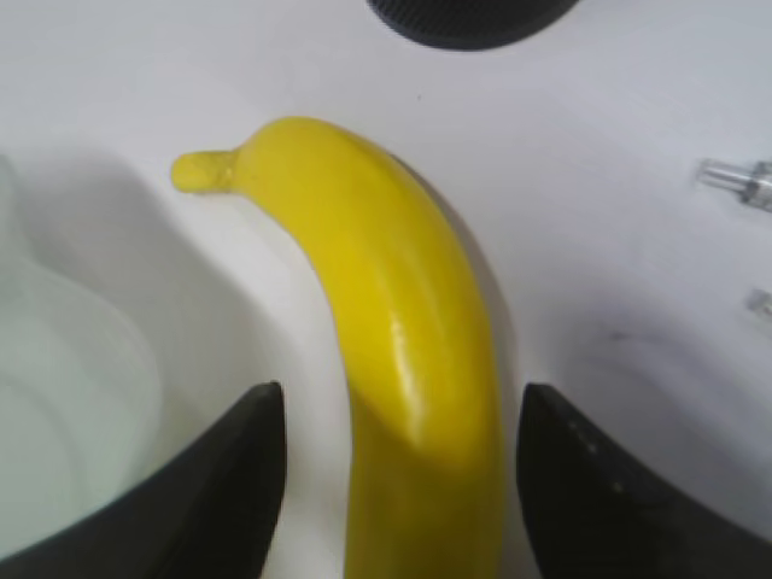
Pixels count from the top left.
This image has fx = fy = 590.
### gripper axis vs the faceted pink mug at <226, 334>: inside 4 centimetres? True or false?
I don't see a faceted pink mug.

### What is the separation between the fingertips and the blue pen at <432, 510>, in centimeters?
There isn't a blue pen in this view.

